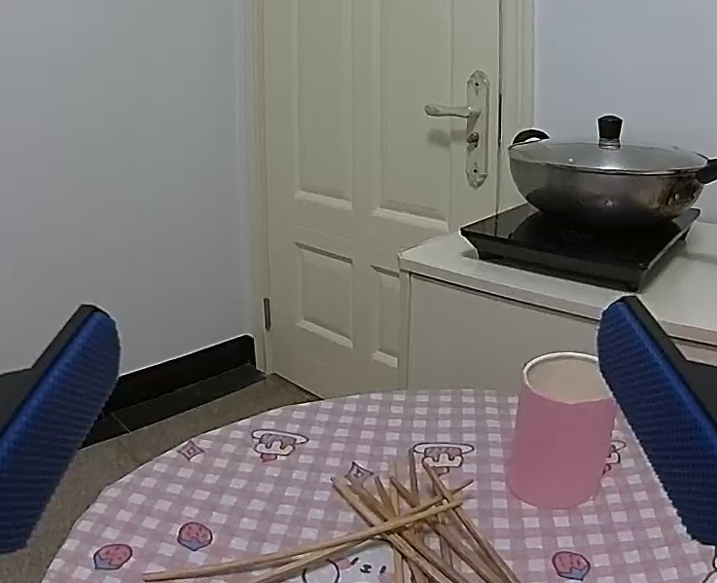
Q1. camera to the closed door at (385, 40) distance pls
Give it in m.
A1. 1.4 meters

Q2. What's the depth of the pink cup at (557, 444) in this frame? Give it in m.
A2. 0.4 meters

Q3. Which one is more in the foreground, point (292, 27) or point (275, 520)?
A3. point (275, 520)

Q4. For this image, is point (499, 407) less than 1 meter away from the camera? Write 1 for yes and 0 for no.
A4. 1

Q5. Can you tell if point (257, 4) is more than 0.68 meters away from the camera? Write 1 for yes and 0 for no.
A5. 1

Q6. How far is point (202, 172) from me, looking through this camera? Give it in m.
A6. 1.8 meters

